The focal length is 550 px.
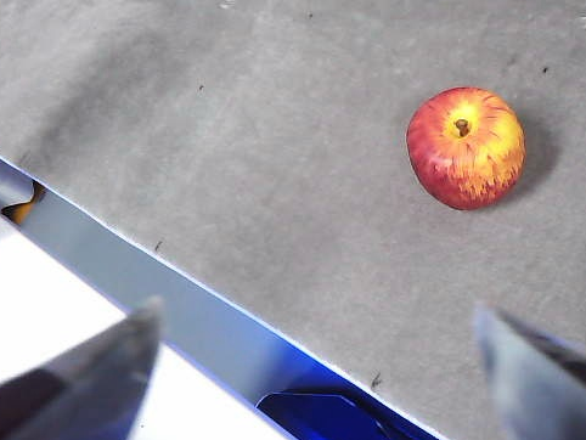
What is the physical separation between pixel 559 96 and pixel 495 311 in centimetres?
15.7

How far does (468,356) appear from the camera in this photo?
1.084ft

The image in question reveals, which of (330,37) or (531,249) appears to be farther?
(330,37)

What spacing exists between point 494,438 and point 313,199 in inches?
8.03

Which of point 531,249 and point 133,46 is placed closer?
point 531,249

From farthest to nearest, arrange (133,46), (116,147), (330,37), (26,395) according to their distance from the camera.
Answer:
(133,46) > (116,147) > (330,37) > (26,395)

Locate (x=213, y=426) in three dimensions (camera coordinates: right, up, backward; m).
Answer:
(-0.054, -0.140, -0.380)

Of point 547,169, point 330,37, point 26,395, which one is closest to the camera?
point 26,395

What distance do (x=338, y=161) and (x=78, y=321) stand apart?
0.830 ft

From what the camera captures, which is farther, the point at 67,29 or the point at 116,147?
the point at 67,29

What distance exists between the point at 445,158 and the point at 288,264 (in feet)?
0.481

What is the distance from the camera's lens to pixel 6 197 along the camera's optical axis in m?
1.692

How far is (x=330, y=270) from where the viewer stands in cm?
39.2

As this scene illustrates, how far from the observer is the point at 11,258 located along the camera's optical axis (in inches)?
20.91

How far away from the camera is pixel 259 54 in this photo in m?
0.504

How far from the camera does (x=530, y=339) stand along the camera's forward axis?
0.359 feet

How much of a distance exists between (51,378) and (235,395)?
308mm

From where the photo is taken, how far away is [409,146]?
0.342 metres

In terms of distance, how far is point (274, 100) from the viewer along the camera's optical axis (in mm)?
475

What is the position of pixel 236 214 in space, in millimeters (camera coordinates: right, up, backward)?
(-46, 4, -445)

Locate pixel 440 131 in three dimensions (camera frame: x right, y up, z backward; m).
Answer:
(0.089, 0.053, -0.324)

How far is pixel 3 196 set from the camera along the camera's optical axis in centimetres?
168.4

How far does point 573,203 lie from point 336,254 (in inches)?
6.30
